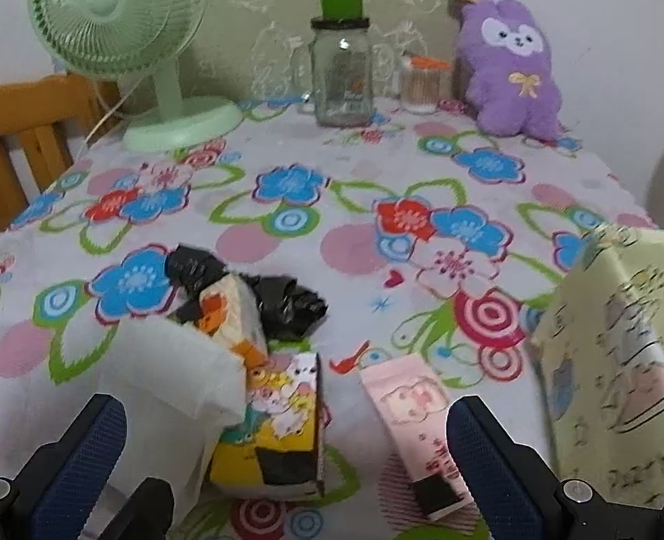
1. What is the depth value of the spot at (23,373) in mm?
Roughly 232 mm.
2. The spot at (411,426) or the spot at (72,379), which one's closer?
The nearer one is the spot at (411,426).
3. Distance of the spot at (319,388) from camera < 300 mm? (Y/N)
Y
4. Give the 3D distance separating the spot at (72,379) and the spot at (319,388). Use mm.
About 160 mm, straight-line.
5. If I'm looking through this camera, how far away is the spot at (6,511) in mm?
The spot at (6,511) sits about 53 mm away.
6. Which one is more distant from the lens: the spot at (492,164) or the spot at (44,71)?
The spot at (44,71) is further.
